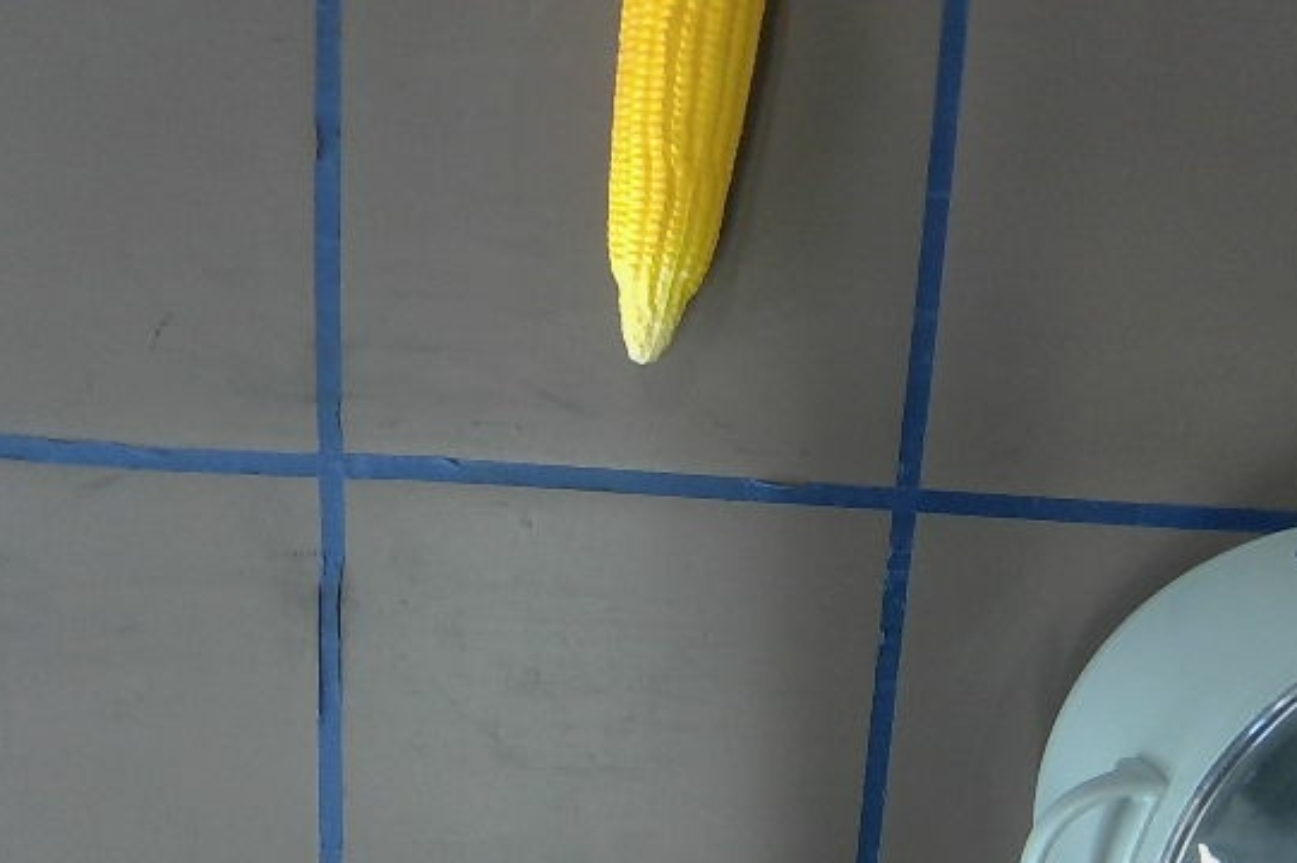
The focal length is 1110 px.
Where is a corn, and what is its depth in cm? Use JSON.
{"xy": [684, 49], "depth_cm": 38.9}
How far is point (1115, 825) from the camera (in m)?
0.36
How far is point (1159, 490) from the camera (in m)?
0.46
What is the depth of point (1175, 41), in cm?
42.1
